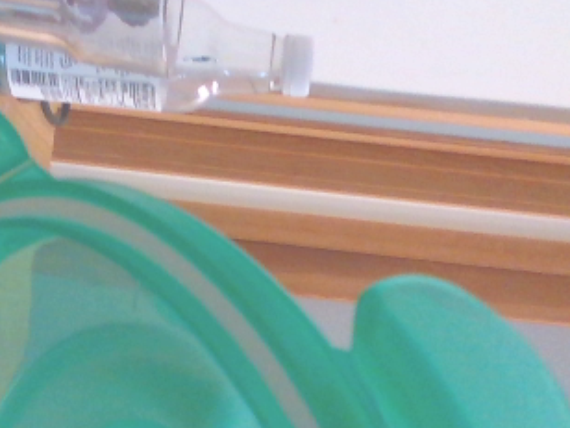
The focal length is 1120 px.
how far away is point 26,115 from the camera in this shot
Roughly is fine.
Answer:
approximately 0.9 m
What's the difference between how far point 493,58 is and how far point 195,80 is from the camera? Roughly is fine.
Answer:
approximately 0.5 m
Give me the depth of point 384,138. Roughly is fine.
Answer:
approximately 2.9 m
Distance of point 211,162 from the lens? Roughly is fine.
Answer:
approximately 2.9 m
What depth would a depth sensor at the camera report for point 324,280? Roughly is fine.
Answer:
approximately 3.1 m
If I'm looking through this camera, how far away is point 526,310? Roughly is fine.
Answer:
approximately 3.1 m
